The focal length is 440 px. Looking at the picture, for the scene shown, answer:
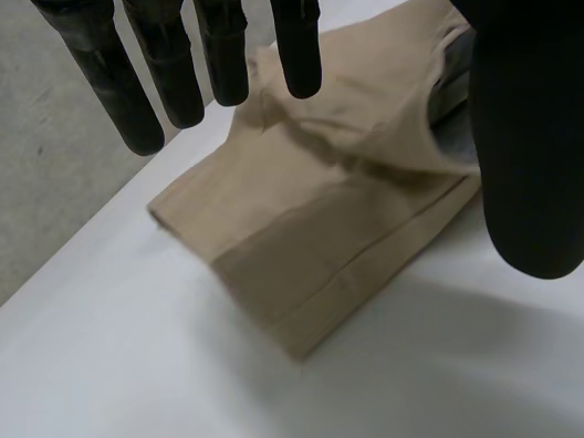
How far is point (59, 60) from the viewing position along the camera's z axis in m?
0.537

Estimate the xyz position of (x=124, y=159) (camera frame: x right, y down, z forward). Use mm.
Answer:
(-227, -80, 594)

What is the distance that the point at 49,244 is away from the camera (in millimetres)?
556

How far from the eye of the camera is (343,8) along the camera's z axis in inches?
21.57

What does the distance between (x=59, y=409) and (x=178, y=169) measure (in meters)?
0.280

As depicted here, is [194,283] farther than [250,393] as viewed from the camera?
Yes

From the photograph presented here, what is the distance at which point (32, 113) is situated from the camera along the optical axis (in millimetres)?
529

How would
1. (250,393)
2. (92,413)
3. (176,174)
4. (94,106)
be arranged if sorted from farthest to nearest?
(94,106), (176,174), (92,413), (250,393)

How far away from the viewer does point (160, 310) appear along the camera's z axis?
258mm

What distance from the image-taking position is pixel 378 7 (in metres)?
0.446

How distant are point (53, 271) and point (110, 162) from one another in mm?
174

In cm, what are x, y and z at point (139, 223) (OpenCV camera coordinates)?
(-14.0, 0.5, 40.3)

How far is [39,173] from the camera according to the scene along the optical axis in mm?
540

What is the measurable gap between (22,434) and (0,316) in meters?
0.278

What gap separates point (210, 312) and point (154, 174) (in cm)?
34.2

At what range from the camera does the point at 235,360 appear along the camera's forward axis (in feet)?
0.621

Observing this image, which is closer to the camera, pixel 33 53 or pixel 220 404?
pixel 220 404
